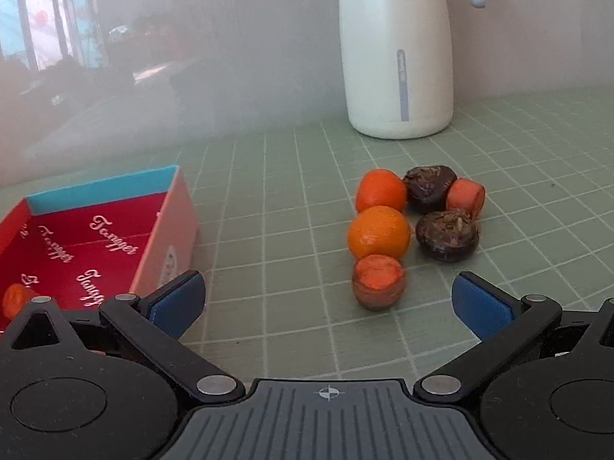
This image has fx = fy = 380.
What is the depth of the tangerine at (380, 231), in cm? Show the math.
Real size ≈ 4.0 cm
Endpoints: (347, 233), (411, 231)
Size in the image = √((411 − 347)² + (233 − 231)²) = 64 px
Distance = focal length × real size ÷ size in the image = 380 × 4.0 ÷ 64 = 23.8 cm
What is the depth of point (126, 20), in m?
0.436
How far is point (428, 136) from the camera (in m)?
0.420
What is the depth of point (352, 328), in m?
0.200
